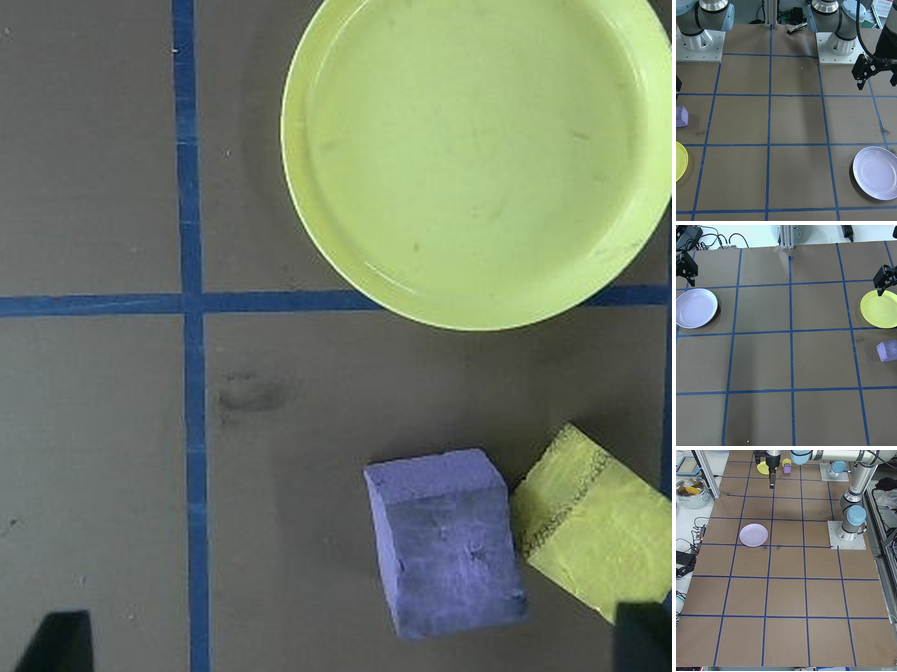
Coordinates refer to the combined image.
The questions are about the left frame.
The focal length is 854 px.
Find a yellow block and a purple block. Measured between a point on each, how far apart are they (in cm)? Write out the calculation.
Yellow block: at (608, 525), depth ≈ 36.9 cm
Purple block: at (445, 541), depth ≈ 36.9 cm
Gap in the image plane ≈ 7.1 cm
Depth gap = 36.9 - 36.9 = 0.0 cm
Straight-line distance = √(gap in the image plane² + depth gap²) = √(7.1² + 0.0²) = 7.1 cm
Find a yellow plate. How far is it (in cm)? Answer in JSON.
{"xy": [482, 121], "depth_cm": 40.4}
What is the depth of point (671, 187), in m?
0.392
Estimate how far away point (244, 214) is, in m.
0.411
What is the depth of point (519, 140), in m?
0.405
